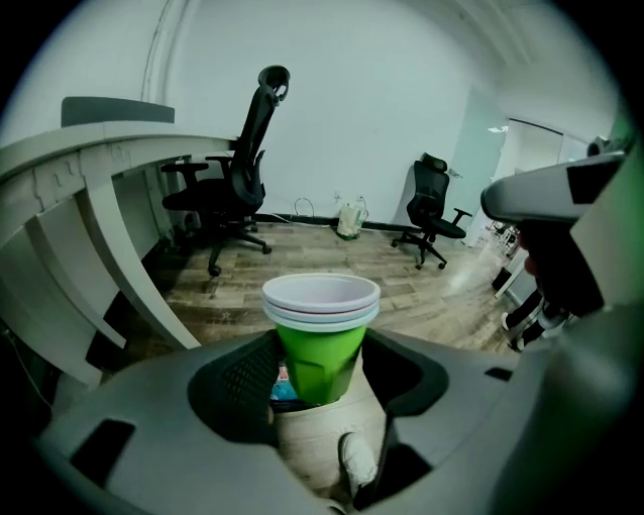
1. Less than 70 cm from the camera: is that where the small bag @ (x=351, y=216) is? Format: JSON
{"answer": false}
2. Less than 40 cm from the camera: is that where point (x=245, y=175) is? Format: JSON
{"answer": false}
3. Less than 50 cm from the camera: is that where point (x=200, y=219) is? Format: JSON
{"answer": false}
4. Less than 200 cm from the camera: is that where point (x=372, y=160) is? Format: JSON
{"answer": true}
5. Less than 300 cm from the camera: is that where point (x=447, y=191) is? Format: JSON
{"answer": true}
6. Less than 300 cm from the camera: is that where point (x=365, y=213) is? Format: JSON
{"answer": true}
